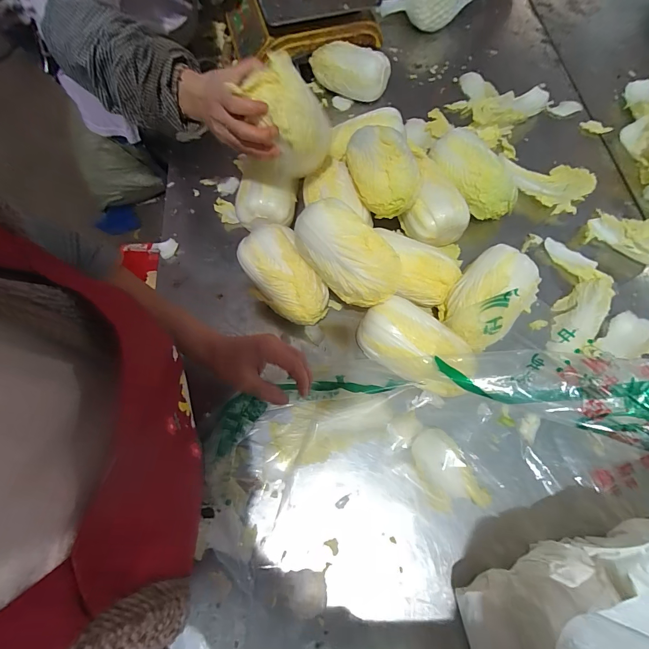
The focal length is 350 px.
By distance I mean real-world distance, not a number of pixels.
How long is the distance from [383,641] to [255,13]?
1.20 m

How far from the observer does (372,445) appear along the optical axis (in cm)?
51.5

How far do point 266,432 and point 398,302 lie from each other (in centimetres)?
27.4

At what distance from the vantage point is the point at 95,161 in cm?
162.3

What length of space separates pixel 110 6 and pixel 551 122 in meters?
0.84

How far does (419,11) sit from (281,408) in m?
0.98

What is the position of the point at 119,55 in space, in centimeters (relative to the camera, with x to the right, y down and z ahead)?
(-27.5, -36.0, 47.3)

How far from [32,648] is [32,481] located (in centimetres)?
7.5

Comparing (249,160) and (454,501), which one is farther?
(249,160)

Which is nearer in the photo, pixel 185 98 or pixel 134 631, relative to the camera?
pixel 134 631

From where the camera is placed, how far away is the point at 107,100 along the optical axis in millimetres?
537

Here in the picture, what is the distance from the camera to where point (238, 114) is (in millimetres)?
437

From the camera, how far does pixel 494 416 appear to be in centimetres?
53.1

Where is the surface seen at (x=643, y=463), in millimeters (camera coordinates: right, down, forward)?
(457, 200, 507)

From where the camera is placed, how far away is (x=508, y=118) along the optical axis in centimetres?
71.7

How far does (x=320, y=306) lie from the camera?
0.55 metres

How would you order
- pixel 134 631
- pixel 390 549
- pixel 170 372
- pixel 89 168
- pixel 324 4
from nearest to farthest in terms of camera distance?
pixel 134 631, pixel 170 372, pixel 390 549, pixel 324 4, pixel 89 168

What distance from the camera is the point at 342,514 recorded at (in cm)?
49.3

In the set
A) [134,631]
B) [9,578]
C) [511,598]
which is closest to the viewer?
[9,578]

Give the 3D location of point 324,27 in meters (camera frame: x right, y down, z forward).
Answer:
(0.001, -0.640, 0.762)

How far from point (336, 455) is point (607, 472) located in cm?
38.2

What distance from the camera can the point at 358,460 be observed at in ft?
1.68

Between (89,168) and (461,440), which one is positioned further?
(89,168)
